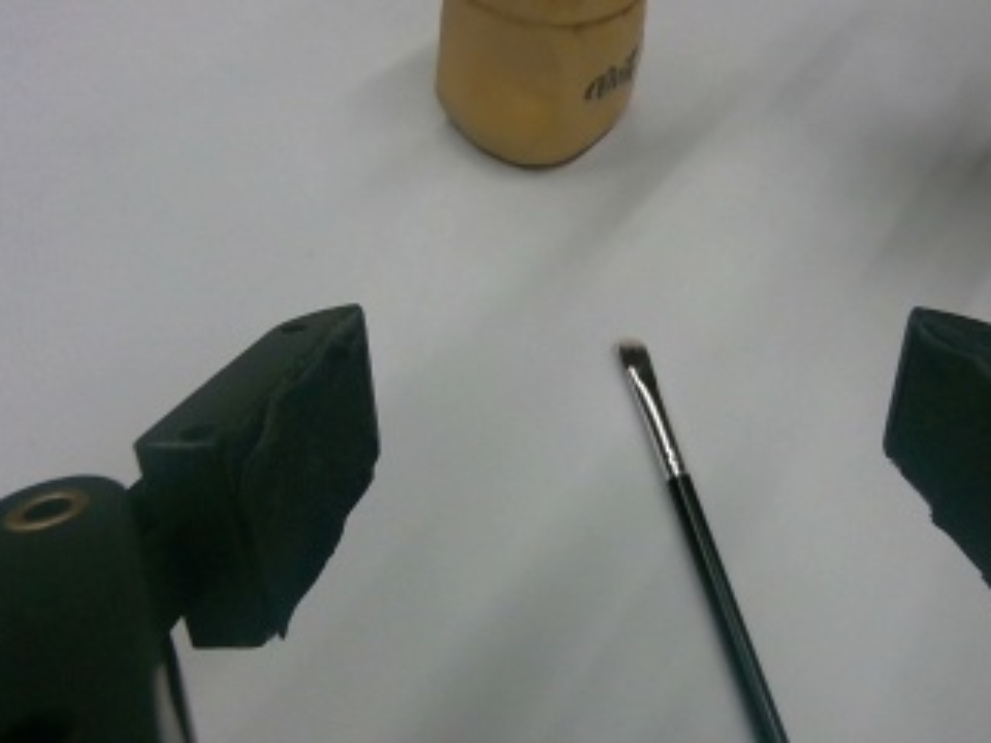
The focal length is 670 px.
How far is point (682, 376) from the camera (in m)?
0.23
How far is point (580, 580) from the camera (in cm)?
18.5
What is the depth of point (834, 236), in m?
0.27
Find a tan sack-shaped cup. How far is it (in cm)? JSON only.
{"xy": [537, 54], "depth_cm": 22.9}
